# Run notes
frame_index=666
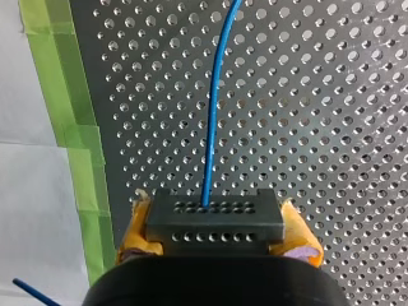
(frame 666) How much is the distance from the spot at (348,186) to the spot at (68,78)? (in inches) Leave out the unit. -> 12.0
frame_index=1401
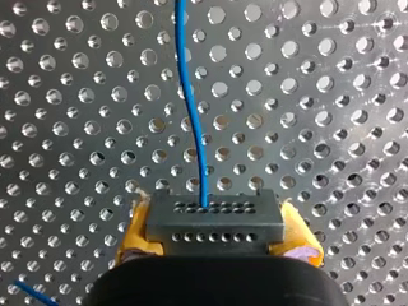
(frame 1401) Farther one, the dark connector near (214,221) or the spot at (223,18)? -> spot at (223,18)
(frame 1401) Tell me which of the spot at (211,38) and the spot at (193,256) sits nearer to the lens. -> spot at (193,256)
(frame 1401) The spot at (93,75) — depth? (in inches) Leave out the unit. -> 9.0
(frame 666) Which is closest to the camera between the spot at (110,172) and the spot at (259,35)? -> spot at (259,35)
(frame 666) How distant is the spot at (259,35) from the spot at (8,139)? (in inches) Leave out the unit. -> 11.6
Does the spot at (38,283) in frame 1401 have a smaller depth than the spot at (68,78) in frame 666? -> yes
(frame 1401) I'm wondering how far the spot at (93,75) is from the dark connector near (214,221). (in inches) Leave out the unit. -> 5.8
